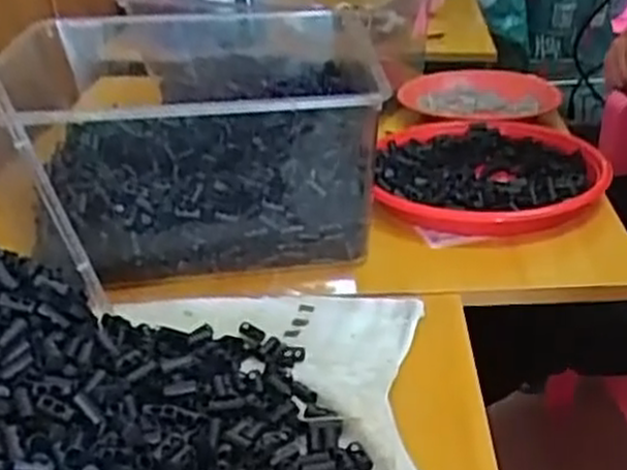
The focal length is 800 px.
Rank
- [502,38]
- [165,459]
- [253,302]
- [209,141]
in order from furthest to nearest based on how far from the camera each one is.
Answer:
[502,38], [209,141], [253,302], [165,459]

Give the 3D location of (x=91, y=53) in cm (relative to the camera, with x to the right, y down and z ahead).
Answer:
(-21.3, -17.9, 87.7)

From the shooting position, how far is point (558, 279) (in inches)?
27.27

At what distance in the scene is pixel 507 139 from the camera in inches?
32.90

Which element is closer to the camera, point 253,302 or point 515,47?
point 253,302

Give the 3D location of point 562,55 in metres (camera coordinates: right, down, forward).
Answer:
(0.586, -0.426, 1.853)

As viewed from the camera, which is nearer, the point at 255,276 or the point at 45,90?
the point at 255,276

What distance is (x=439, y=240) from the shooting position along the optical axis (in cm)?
68.8

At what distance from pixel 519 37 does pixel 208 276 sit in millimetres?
1329

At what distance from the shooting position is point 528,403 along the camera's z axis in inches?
40.77

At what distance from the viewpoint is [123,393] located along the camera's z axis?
0.459 meters

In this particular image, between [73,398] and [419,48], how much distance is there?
97.5 cm

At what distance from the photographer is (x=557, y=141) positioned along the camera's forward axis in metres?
0.812

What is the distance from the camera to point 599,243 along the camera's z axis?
2.249 feet

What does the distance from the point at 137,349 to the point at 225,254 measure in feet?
0.531

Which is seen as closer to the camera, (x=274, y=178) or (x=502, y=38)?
(x=274, y=178)

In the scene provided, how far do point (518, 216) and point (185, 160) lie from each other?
332mm

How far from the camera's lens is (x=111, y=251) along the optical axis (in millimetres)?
630

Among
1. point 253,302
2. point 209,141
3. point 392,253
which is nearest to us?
point 253,302

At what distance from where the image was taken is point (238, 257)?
0.645 m

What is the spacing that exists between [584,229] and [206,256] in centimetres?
31.9

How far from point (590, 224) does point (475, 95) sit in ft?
1.182

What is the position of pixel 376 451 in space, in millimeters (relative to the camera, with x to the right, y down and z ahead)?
(35, 121, 444)
